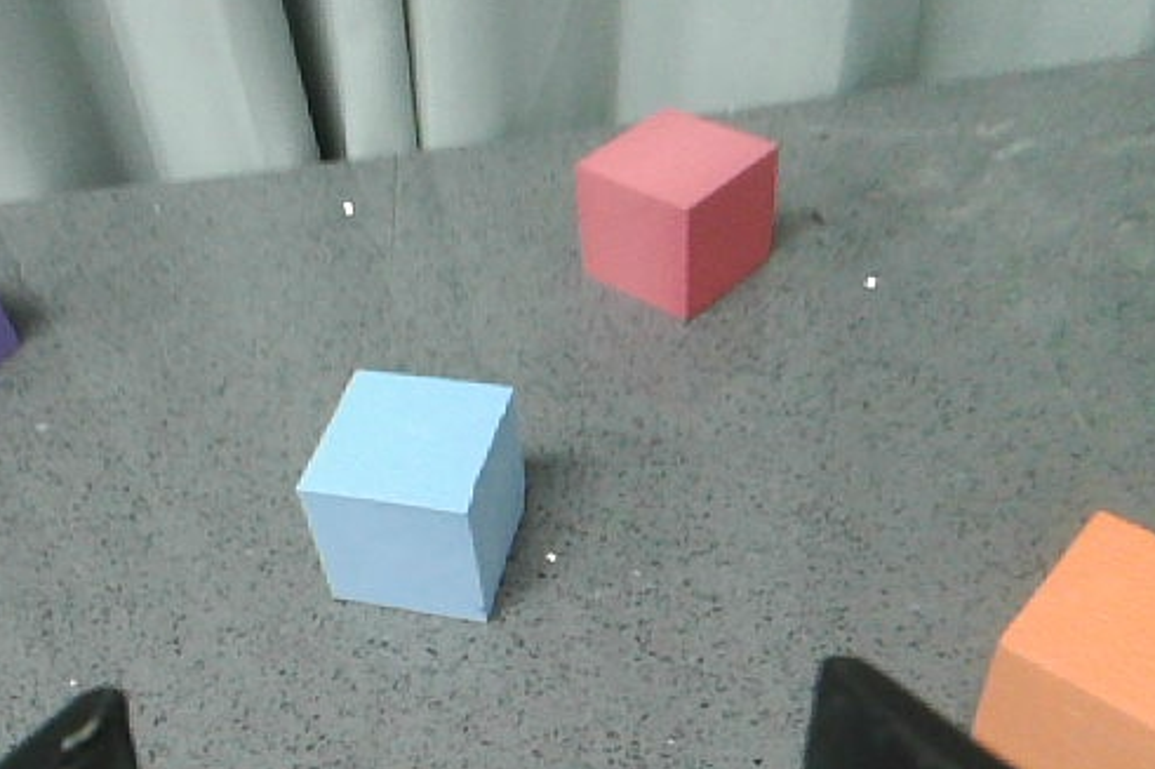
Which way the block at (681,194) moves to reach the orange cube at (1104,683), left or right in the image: right.
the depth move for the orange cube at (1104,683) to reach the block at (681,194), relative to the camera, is farther
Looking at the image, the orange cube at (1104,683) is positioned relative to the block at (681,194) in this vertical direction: down.
